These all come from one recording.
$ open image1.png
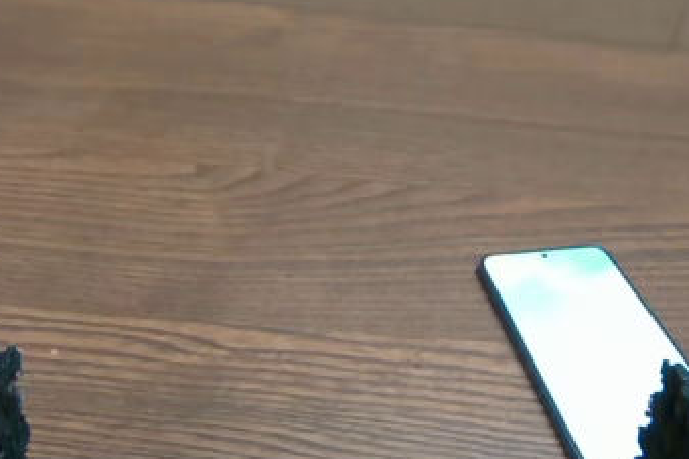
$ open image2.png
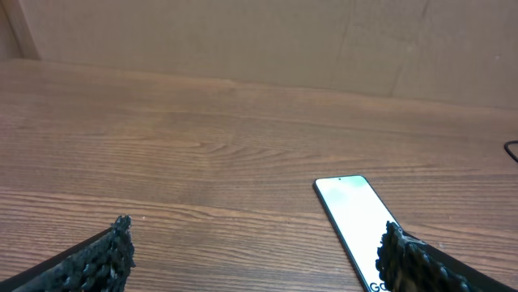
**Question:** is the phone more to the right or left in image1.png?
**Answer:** right

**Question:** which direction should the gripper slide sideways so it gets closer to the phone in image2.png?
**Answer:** right

